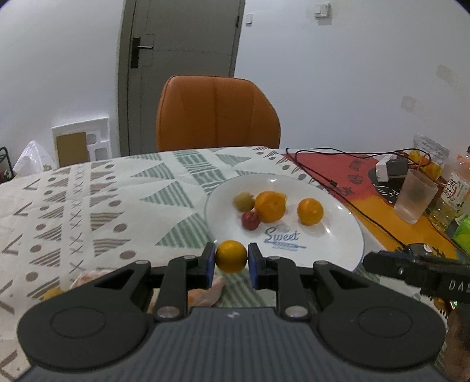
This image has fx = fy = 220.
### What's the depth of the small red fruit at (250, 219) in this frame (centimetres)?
27.2 cm

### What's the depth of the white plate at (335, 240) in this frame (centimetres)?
26.7 cm

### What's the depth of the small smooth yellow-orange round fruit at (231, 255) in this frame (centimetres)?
13.3 cm

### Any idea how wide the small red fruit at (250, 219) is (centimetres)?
2.3 cm

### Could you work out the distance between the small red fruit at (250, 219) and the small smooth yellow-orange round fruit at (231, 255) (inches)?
5.5 in

